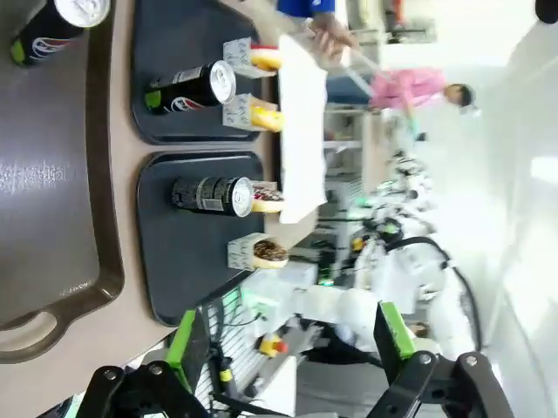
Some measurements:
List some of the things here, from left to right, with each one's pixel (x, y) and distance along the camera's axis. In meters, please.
- black soda can: [52, 24]; 0.161 m
- brown metal tray: [60, 257]; 0.284 m
- dark gray tray: [170, 37]; 0.399 m
- dark gray tray: [184, 258]; 0.480 m
- black soda can: [213, 195]; 0.418 m
- black soda can: [214, 84]; 0.331 m
- small paper box: [237, 53]; 0.510 m
- small paper box: [237, 113]; 0.519 m
- small paper box: [240, 251]; 0.580 m
- donut: [268, 254]; 0.592 m
- donut: [268, 200]; 0.544 m
- donut: [268, 58]; 0.515 m
- donut: [273, 121]; 0.531 m
- white paper sheet: [302, 82]; 0.781 m

